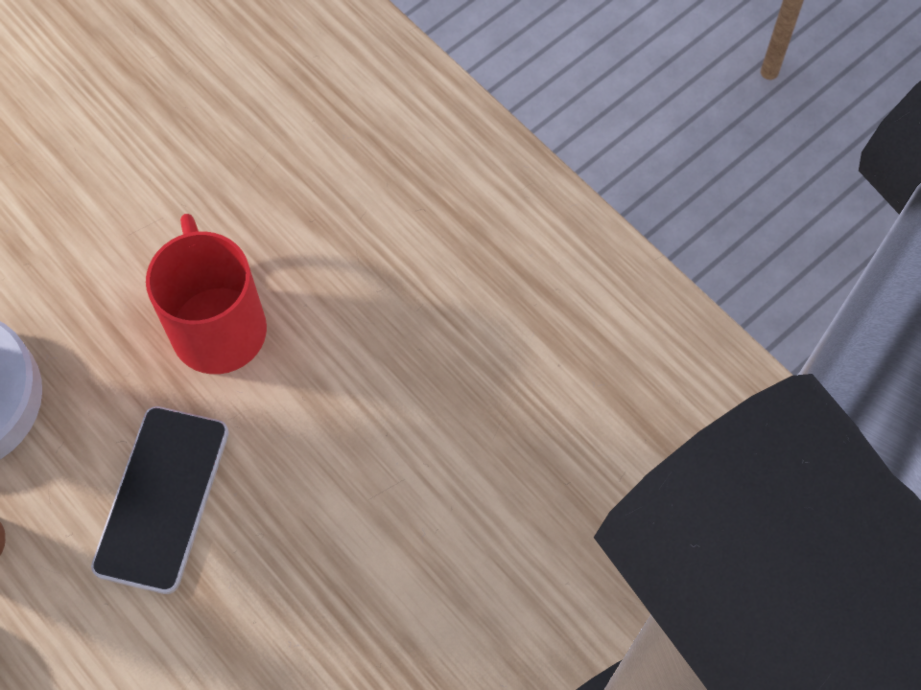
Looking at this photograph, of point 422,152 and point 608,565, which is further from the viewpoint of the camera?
point 422,152

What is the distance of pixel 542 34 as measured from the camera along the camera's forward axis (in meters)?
2.190

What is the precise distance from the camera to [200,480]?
1095mm

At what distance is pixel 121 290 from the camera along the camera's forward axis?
1.171 m

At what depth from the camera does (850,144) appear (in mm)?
2105

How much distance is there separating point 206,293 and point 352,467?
19.5 centimetres

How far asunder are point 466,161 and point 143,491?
0.391 m

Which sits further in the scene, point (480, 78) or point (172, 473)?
point (480, 78)

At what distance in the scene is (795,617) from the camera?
461 millimetres

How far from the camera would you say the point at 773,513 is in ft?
1.539

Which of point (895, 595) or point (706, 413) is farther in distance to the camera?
point (706, 413)

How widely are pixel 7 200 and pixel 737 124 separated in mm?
1234

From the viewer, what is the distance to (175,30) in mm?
1278

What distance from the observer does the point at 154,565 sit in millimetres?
1067

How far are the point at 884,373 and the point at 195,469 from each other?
2.235 ft

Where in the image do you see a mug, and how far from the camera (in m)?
(206, 291), 1.166 m

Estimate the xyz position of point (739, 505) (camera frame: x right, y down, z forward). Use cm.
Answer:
(9.3, 5.4, 47.3)

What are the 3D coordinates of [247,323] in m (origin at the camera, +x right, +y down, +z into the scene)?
(-0.165, -0.017, 1.095)
